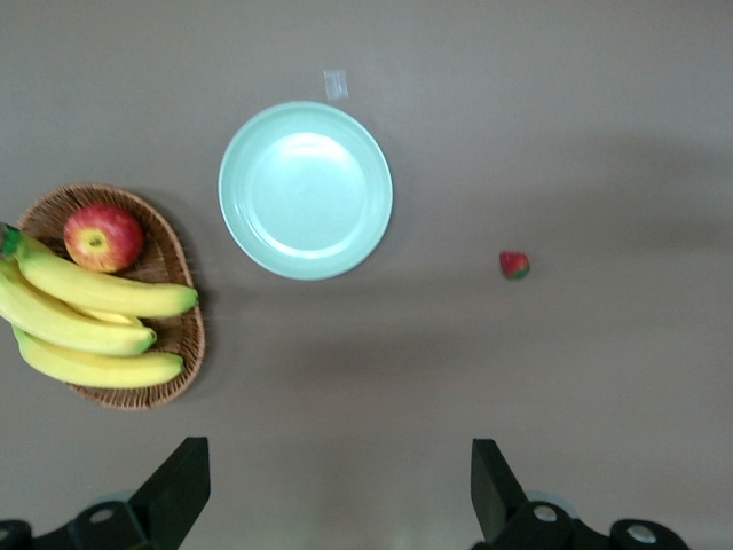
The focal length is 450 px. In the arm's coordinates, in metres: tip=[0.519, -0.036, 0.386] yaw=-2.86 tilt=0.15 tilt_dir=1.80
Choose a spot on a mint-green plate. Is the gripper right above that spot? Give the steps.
Mint-green plate: at (306, 189)
Spot straight below the gripper: (363, 257)
Gap right in the image ≈ -0.066 m
Gap up in the image ≈ 0.078 m
Image right, in the arm's axes = (cos(yaw), sin(yaw)) = (cos(-2.86), sin(-2.86)) = (-0.961, -0.278)
Image up, in the arm's axes = (-sin(yaw), cos(yaw)) = (0.278, -0.961)
Move = gap right · image right + gap up · image up = -0.066 · (-0.961, -0.278) + 0.078 · (0.278, -0.961) = (0.085, -0.057) m
New position = tip + move = (0.519, -0.036) + (0.085, -0.057) = (0.604, -0.093) m
Length of the move = √(0.085² + (-0.057)²) = 0.102 m
Lined up (within 0.02 m)? 0.102 ≥ 0.02, so no
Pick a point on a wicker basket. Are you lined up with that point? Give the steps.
Wicker basket: at (184, 345)
Spot straight below the gripper: (363, 257)
Gap right in the image ≈ -0.222 m
Gap up in the image ≈ -0.105 m
Image right, in the arm's axes = (cos(yaw), sin(yaw)) = (cos(-2.86), sin(-2.86)) = (-0.961, -0.278)
Image up, in the arm's axes = (-sin(yaw), cos(yaw)) = (0.278, -0.961)
Move = gap right · image right + gap up · image up = -0.222 · (-0.961, -0.278) + (-0.105) · (0.278, -0.961) = (0.184, 0.163) m
New position = tip + move = (0.519, -0.036) + (0.184, 0.163) = (0.703, 0.127) m
Length of the move = √(0.184² + 0.163²) = 0.246 m
Lined up (within 0.02 m)? 0.246 ≥ 0.02, so no
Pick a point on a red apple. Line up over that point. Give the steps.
Red apple: at (104, 237)
Spot straight below the gripper: (363, 257)
Gap right in the image ≈ -0.273 m
Gap up in the image ≈ 0.035 m
Image right, in the arm's axes = (cos(yaw), sin(yaw)) = (cos(-2.86), sin(-2.86)) = (-0.961, -0.278)
Image up, in the arm's axes = (-sin(yaw), cos(yaw)) = (0.278, -0.961)
Move = gap right · image right + gap up · image up = -0.273 · (-0.961, -0.278) + 0.035 · (0.278, -0.961) = (0.272, 0.042) m
New position = tip + move = (0.519, -0.036) + (0.272, 0.042) = (0.791, 0.006) m
Length of the move = √(0.272² + 0.042²) = 0.275 m
Already lined up (within 0.02 m)? 0.275 ≥ 0.02, so no
